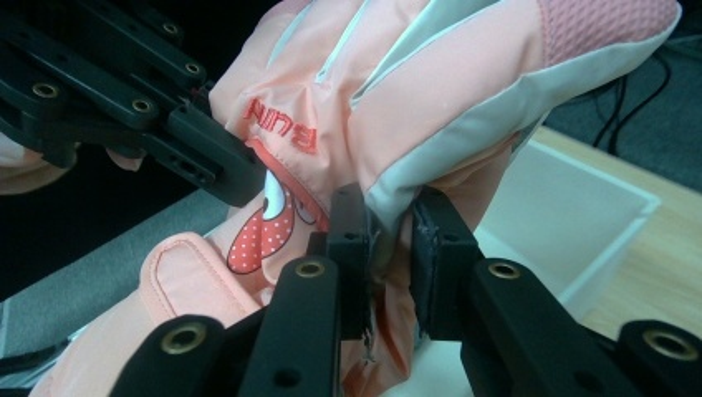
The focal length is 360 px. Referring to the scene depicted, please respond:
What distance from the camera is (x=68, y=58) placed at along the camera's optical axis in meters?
0.105

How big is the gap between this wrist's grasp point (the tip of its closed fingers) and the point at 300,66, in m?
0.059

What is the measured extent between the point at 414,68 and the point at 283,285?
0.205 feet

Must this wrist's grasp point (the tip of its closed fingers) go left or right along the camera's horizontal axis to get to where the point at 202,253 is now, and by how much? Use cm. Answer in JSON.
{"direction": "left", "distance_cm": 5.6}

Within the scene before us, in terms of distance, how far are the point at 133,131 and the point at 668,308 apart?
16.21 inches

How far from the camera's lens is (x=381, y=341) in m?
0.108

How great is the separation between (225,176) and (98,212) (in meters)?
1.329

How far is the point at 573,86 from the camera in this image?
0.082 m

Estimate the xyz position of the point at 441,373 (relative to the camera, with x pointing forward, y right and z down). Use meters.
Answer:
(0.312, 0.079, 0.153)

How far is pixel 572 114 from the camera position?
4.368ft

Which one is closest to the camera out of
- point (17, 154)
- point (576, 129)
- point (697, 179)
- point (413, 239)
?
point (413, 239)

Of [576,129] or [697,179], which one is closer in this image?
[697,179]

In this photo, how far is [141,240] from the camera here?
1.380 metres

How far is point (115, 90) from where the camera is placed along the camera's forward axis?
0.352ft

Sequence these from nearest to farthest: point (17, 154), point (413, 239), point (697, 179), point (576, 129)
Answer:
point (413, 239) < point (17, 154) < point (697, 179) < point (576, 129)

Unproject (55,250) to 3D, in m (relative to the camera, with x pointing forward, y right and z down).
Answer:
(1.189, -0.982, 0.175)

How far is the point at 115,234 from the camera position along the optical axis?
49.43 inches

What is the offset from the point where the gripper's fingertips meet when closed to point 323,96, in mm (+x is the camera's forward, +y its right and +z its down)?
(2, -17, -39)

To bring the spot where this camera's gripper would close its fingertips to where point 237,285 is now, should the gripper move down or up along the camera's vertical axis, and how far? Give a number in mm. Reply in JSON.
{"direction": "down", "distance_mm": 19}

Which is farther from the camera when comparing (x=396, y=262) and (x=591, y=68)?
(x=396, y=262)

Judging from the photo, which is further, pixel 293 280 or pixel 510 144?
pixel 510 144

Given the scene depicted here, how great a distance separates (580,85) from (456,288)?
55 millimetres

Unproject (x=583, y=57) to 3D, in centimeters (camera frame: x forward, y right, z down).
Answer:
(7.8, 5.1, -3.1)

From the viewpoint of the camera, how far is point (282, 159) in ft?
0.352

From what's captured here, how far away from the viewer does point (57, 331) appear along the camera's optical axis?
1.246 metres

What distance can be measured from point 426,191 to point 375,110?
2.7cm

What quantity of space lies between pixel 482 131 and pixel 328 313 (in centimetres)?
5.8
